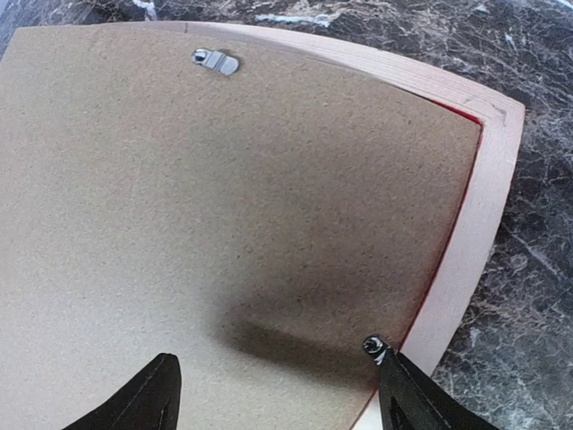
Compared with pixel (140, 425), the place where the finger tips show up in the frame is higher.
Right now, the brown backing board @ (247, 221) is 2 in from the gripper tips.
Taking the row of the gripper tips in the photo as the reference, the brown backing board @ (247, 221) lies above it.
